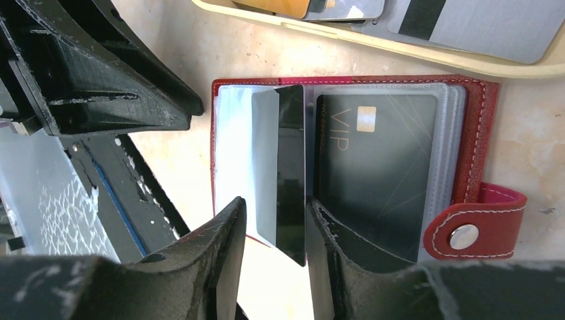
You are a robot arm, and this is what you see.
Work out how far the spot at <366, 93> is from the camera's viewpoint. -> Looks like 12.4 cm.
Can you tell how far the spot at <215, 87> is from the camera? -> Looks like 19.4 cm.
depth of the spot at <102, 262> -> I'd say 3.4 cm.
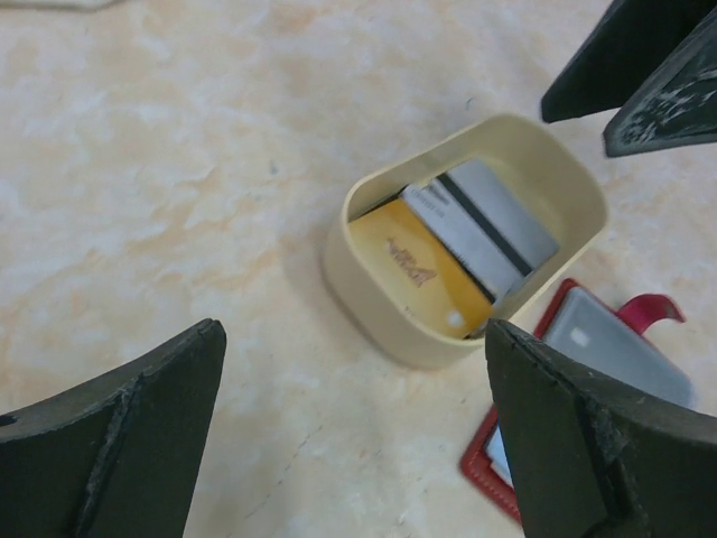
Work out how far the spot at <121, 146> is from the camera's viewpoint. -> Looks like 25.6 cm.
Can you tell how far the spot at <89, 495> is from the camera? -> Looks like 7.4 cm.
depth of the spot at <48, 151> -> I'd say 23.9 cm.
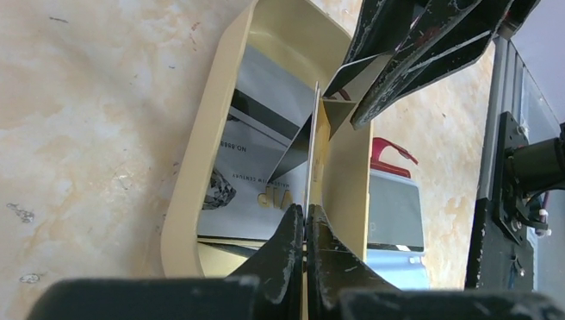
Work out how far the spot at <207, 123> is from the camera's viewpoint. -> Looks like 17.9 cm.
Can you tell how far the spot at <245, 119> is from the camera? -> Looks like 22.1 cm.
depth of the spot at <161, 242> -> I'd say 18.0 cm.
